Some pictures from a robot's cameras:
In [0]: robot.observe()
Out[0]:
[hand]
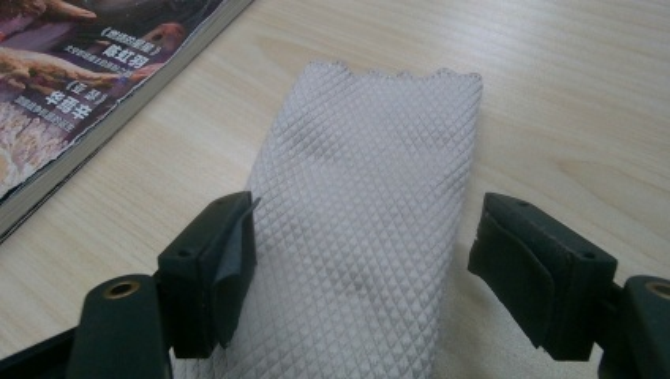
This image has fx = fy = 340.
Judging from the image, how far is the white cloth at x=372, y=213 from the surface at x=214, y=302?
about 4.8 cm
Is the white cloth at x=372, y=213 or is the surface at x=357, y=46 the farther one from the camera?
the surface at x=357, y=46
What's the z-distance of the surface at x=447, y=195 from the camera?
about 9.8 cm
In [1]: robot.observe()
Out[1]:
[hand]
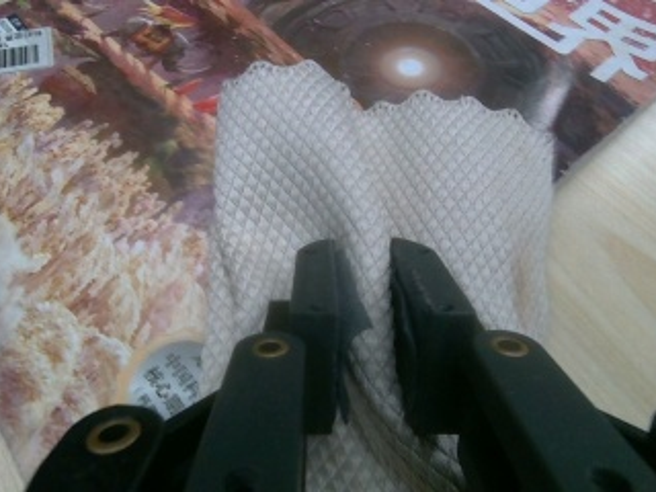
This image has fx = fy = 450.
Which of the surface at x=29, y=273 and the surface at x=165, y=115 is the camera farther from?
the surface at x=165, y=115
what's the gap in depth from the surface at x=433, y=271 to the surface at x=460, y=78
about 7.4 cm
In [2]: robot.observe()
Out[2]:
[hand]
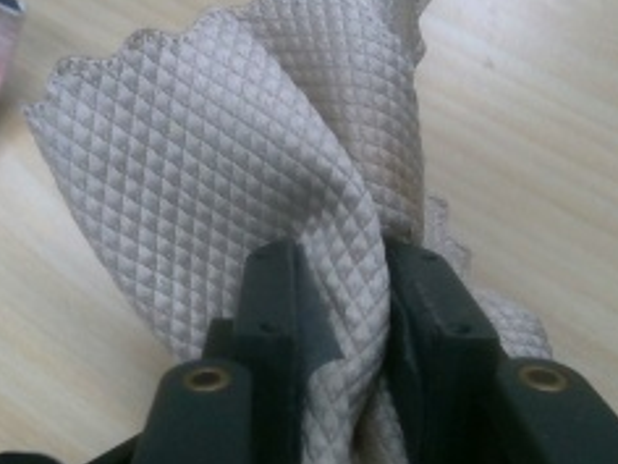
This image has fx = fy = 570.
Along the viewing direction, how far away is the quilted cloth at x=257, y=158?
about 9.3 cm
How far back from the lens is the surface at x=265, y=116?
about 9.2 cm
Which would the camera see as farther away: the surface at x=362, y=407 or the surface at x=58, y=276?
the surface at x=58, y=276
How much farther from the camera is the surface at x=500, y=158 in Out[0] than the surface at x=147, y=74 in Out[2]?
4.1 cm
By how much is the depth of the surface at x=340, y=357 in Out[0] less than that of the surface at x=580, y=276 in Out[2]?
9.6 cm
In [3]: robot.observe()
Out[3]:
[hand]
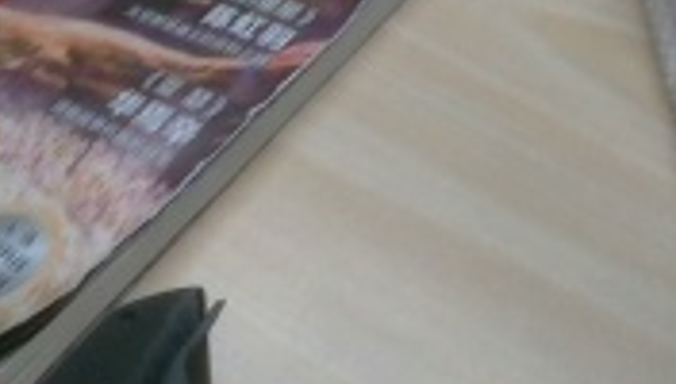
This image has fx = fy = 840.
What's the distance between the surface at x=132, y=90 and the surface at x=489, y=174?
about 8.6 cm
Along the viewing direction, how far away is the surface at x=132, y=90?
about 20.2 cm
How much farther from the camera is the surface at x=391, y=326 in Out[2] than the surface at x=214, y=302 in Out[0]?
2.2 cm
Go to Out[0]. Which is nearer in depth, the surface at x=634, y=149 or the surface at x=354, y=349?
the surface at x=354, y=349
